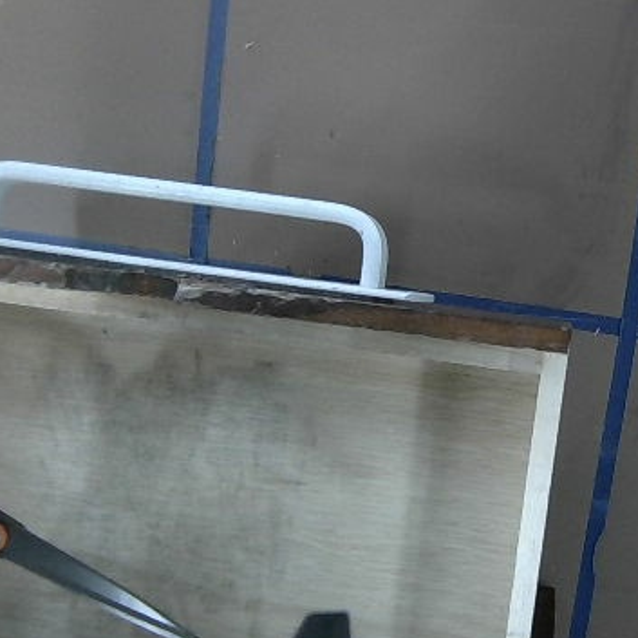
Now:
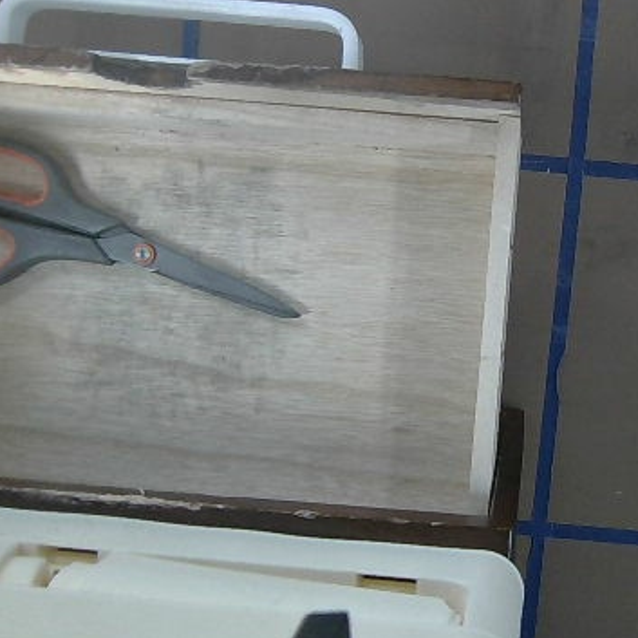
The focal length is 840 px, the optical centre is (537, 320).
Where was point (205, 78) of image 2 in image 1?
[196, 306]
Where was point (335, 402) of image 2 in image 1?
hidden
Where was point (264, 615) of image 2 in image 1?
out of view
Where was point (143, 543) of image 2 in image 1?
out of view
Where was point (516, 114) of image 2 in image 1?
[564, 354]
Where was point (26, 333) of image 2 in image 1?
out of view
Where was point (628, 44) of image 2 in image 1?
out of view
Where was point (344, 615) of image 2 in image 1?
on the gripper
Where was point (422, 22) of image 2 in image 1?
[462, 159]
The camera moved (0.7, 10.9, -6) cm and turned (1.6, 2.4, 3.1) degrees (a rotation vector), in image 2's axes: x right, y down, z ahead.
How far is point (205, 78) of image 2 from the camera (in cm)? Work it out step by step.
Same point in image 1: (196, 306)
Lens distortion: small
Corrected for the turn = (196, 306) rotated by (-1.6, -2.4, -3.1) degrees = (155, 349)
Parallax in y = 349 - 78 = 271 px
Pixels from centre = 349 - 320 = 29 px
Depth = (focal length · move down - pixels from centre · move ahead) / parallax = (840 · 10.9 - 29 · (-6)) / 271 = (9156 - (-174)) / 271 = 9330 / 271 = 34.4 cm
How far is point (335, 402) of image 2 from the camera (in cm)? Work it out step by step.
Same point in image 1: hidden, so can't triangulate
Depth ≈ 41.4 cm
